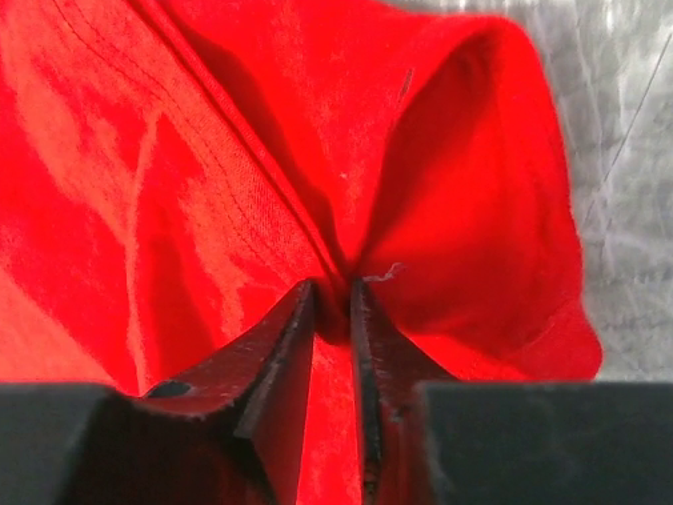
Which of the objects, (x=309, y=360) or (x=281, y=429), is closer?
(x=281, y=429)

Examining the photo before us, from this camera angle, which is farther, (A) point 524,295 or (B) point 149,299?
(B) point 149,299

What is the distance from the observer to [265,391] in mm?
77

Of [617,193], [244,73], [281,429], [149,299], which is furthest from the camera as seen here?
[149,299]

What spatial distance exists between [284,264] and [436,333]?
46 mm

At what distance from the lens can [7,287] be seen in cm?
23.2

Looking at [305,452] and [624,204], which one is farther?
[305,452]

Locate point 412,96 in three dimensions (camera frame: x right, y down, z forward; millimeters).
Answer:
(16, -34, 112)

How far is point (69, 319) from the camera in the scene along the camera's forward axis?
189mm

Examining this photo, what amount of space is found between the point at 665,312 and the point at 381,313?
0.067m

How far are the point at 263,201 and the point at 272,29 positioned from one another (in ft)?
0.145

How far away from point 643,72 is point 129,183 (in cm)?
14.2

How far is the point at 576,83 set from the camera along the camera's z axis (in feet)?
0.353

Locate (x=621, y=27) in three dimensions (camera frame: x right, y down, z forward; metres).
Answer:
(0.057, -0.045, 0.100)

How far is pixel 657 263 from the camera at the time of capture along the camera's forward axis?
0.117 meters

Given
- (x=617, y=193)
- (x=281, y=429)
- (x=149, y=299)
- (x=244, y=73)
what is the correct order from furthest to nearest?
(x=149, y=299) > (x=244, y=73) > (x=617, y=193) > (x=281, y=429)

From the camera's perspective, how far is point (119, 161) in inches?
6.38

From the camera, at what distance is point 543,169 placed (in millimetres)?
112

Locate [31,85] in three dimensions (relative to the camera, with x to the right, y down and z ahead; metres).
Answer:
(-0.096, -0.052, 0.163)

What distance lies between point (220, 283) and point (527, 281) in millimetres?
93

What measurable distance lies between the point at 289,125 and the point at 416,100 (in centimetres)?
3.6

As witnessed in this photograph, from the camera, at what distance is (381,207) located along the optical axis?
12.9 centimetres

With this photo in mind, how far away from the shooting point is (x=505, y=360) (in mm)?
135
